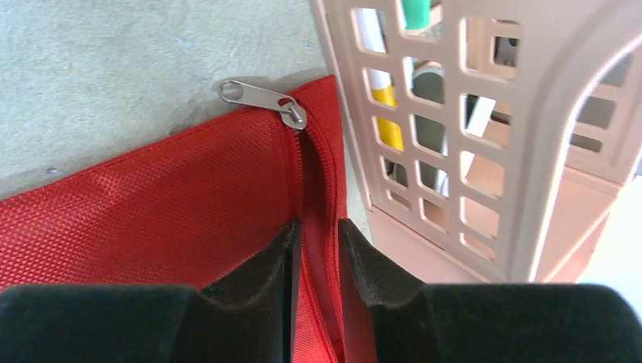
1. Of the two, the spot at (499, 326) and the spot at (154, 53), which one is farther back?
spot at (154, 53)
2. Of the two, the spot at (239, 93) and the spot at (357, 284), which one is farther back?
spot at (239, 93)
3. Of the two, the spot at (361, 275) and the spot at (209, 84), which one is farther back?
spot at (209, 84)
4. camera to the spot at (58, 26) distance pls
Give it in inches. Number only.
3.5
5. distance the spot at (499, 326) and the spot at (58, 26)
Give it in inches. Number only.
4.4
